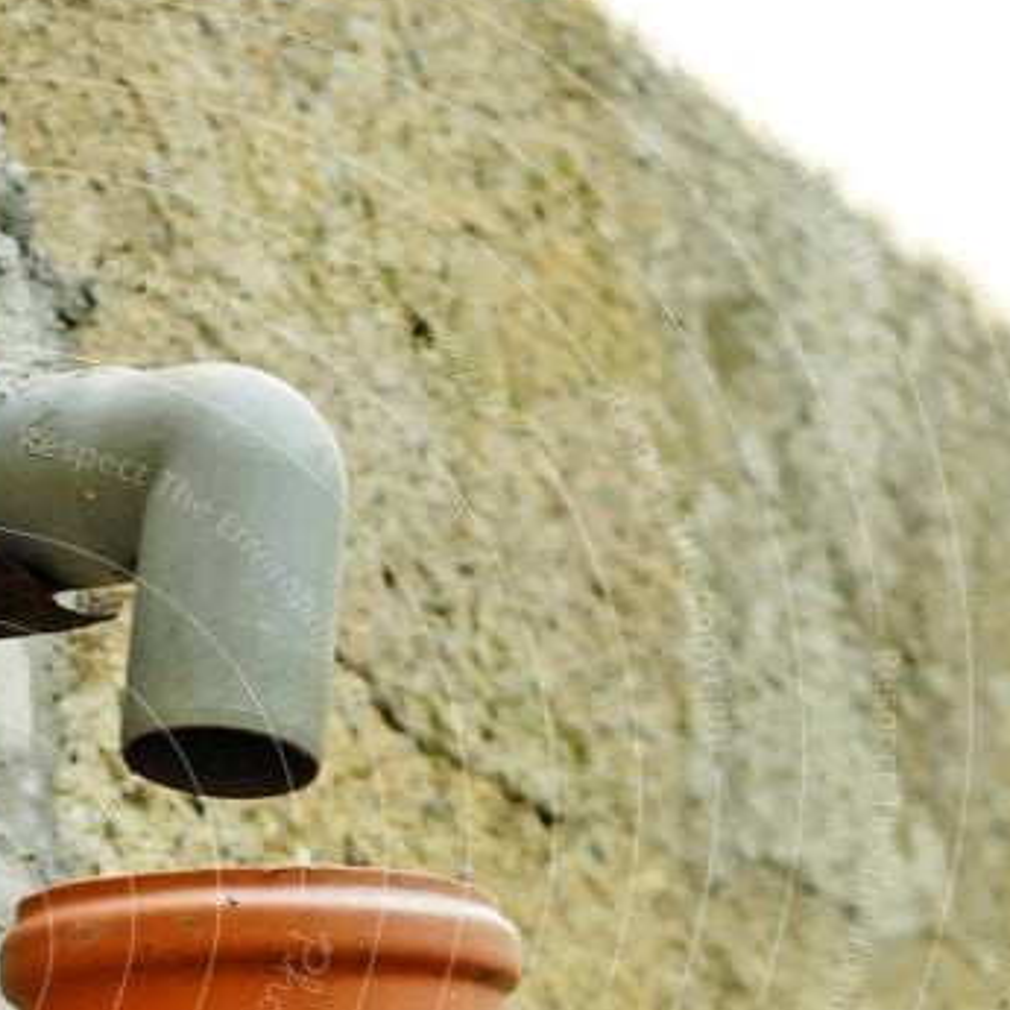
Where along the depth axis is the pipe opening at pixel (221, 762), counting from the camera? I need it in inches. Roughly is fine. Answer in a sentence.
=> Its depth is about 44 in.
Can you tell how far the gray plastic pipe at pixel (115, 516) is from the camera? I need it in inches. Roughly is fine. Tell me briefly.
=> Roughly 45 in.
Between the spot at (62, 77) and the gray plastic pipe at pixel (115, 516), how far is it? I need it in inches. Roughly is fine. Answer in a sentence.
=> I get 10 in.
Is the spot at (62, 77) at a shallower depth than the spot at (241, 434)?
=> No
